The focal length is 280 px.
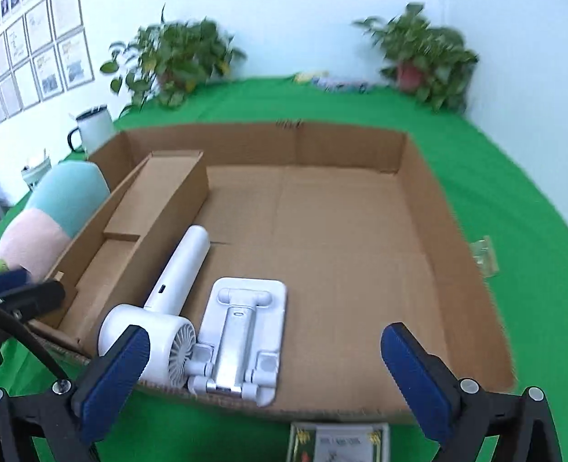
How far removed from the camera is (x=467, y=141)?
1.932ft

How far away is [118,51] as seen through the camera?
0.814 metres

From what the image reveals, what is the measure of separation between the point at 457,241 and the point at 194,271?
0.237 meters

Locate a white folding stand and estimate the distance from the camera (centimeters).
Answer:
(241, 329), 19.7 centimeters

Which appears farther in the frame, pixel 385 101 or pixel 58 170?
pixel 385 101

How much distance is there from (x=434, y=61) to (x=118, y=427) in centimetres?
111.3

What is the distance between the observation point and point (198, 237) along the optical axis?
26.1 centimetres

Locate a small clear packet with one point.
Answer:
(485, 253)

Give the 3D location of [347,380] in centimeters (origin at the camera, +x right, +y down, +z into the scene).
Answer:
(5.0, 11.2, 18.7)

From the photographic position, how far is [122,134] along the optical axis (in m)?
0.388

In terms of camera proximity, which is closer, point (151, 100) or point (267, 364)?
point (267, 364)

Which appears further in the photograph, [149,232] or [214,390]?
[149,232]

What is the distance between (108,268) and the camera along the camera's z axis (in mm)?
223

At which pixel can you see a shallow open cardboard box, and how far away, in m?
(418, 183), 0.314 m

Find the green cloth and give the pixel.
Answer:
[537, 202]

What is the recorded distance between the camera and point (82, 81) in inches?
41.12

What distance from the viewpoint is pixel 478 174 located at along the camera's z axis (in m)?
0.454

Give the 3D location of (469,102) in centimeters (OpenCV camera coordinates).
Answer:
(65.0, -45.1, 74.1)

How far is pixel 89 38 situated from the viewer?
2.911 ft

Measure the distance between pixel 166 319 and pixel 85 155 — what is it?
53.6cm

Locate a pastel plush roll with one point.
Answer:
(50,215)

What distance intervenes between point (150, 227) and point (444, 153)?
1.845ft

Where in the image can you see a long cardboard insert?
(155,210)
